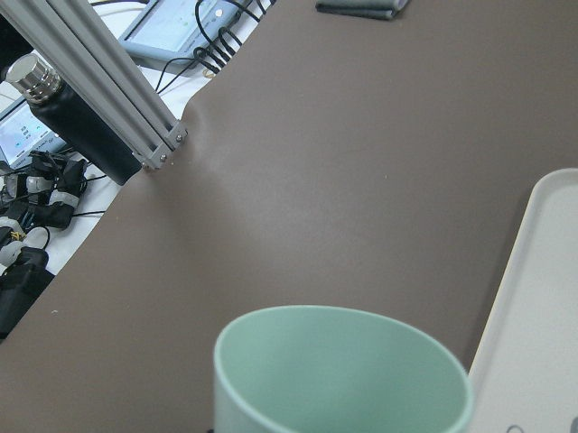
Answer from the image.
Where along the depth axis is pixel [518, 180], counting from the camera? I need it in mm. 388
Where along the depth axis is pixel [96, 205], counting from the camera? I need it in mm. 680
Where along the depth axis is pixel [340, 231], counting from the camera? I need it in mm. 416
